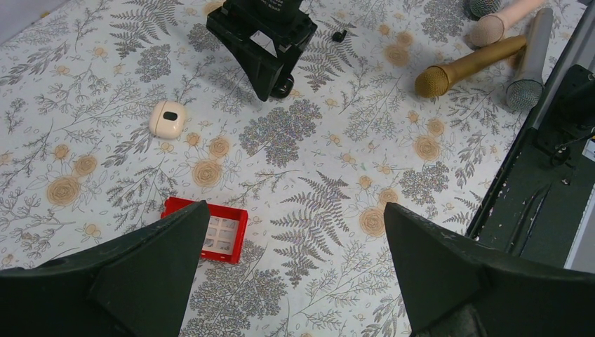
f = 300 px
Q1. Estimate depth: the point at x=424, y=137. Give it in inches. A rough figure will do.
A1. 18 in

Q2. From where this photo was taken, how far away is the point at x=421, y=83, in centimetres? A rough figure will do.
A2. 46 cm

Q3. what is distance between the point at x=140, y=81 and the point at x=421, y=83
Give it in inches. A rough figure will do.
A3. 17 in

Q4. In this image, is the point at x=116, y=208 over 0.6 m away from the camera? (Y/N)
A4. N

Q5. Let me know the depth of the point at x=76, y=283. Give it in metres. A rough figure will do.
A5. 0.06 m

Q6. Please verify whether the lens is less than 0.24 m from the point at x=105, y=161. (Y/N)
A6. N

